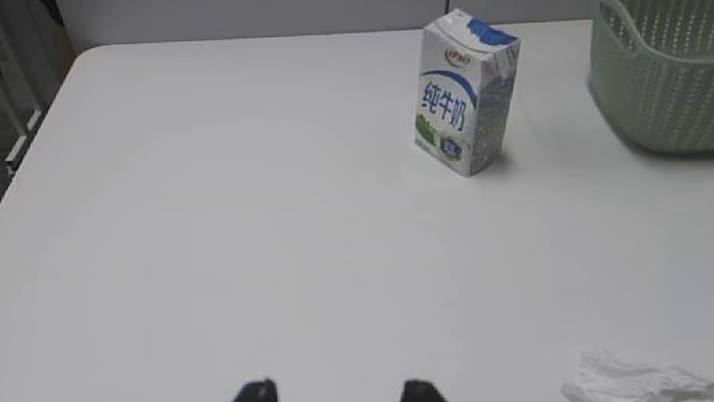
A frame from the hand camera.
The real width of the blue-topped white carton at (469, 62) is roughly 68 mm.
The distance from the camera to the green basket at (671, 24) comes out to 583 mm.
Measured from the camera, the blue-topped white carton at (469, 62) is 456 mm away.
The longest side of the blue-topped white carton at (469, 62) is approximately 111 mm.
